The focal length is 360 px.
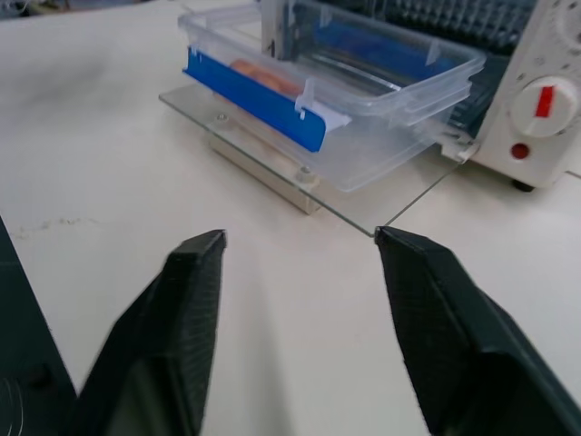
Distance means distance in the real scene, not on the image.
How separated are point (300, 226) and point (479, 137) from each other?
0.535ft

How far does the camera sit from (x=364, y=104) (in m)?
0.204

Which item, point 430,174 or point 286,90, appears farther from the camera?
point 430,174

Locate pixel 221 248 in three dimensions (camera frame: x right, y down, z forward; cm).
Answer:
(-1.7, 0.8, 9.6)

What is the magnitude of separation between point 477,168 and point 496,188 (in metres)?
0.028

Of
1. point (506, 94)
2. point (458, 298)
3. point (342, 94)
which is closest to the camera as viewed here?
point (458, 298)

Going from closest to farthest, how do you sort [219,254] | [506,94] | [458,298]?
[458,298]
[219,254]
[506,94]

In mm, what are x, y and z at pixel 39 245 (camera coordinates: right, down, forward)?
(-164, 19, 237)

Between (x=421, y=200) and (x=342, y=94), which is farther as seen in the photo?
(x=421, y=200)

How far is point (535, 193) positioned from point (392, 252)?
0.281 meters

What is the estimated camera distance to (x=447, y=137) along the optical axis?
0.958 feet

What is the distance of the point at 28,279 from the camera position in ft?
0.708

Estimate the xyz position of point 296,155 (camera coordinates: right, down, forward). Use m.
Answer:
(0.008, -0.046, 0.270)

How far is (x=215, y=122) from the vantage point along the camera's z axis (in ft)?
1.002

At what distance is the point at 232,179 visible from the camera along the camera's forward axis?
11.69 inches

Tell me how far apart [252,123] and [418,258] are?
9.77 inches

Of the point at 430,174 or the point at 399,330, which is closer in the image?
the point at 399,330

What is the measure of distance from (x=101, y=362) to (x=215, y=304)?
0.027m

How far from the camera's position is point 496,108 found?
0.270 metres

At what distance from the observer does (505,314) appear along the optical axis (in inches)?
2.44

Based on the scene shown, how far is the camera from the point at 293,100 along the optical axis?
9.02 inches

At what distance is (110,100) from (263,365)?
351 mm

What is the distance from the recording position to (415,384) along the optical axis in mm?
73
